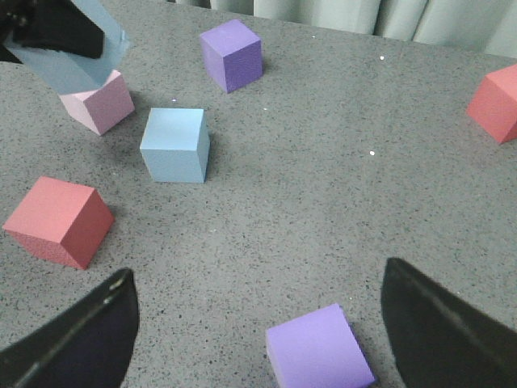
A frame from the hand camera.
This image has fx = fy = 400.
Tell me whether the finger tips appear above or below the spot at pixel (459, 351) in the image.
above
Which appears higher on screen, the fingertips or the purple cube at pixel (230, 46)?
the purple cube at pixel (230, 46)
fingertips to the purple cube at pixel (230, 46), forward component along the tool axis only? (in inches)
approximately 17.3 inches
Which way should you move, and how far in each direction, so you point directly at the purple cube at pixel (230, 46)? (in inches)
left 1.5 inches; up 2.3 inches
